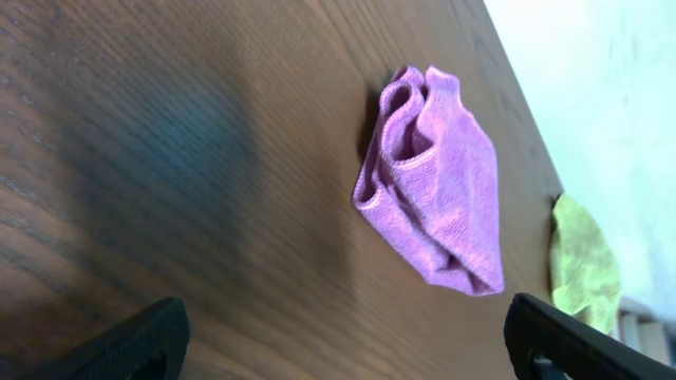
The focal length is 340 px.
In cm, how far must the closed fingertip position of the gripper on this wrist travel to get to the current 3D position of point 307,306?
8.0

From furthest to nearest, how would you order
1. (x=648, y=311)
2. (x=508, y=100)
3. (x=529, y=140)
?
1. (x=648, y=311)
2. (x=529, y=140)
3. (x=508, y=100)

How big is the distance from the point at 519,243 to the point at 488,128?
155 millimetres

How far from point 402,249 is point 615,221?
848mm

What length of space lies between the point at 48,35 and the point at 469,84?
37.4 cm

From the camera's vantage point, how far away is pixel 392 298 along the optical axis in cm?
22.3

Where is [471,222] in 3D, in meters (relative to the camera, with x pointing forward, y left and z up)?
(0.221, -0.085, -0.020)

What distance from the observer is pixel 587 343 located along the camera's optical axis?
63 millimetres

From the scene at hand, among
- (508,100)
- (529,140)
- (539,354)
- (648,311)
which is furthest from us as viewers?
(648,311)

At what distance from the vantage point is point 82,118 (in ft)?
0.365

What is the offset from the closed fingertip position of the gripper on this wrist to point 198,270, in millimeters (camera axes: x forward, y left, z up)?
(37, 54, 3)

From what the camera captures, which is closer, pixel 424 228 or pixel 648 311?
pixel 424 228

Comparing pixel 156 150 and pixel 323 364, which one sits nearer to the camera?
pixel 156 150

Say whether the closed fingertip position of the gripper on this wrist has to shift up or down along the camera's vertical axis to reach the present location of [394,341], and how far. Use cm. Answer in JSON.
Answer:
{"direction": "down", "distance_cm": 6.3}

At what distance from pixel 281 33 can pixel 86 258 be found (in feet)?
0.454

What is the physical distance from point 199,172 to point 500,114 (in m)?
0.431

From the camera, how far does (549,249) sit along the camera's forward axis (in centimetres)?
55.5

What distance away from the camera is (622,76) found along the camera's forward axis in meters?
0.545

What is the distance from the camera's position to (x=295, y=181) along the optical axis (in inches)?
6.90

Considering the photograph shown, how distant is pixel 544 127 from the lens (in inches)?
25.57

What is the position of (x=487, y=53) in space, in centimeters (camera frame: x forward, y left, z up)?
(45.8, -19.7, 18.5)

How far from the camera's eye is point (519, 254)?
1.430 feet

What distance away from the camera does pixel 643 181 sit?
0.695 metres

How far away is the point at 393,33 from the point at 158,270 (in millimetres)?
242

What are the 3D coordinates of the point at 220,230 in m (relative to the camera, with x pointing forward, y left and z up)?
(0.142, 0.050, -0.016)

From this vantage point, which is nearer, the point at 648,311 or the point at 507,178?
the point at 507,178

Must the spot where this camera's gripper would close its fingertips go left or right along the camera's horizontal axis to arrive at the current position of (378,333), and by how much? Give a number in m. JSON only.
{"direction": "right", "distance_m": 0.024}
